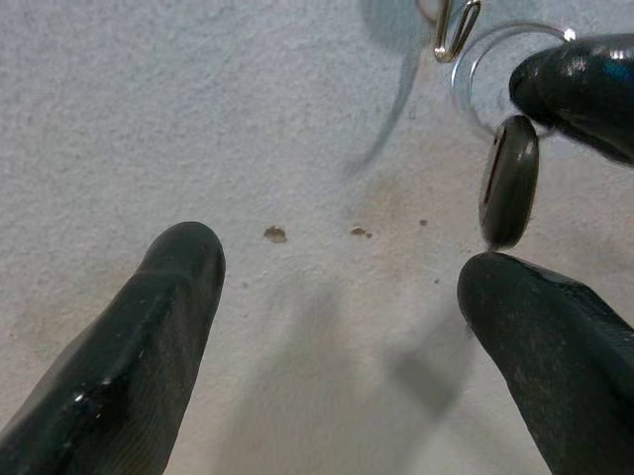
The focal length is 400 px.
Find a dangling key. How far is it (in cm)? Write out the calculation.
Position in the image: (509, 183)
Edges: (483, 178), (535, 188)
Span in the image = sqrt((535 - 483)^2 + (188 - 178)^2) = 53 px
Physical span: about 1.5 cm
Depth = focal length * physical span / span in the image = 400 * 1.5 / 53 = 11.3 cm
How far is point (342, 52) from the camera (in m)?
0.132
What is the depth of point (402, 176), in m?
0.161
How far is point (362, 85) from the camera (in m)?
0.138
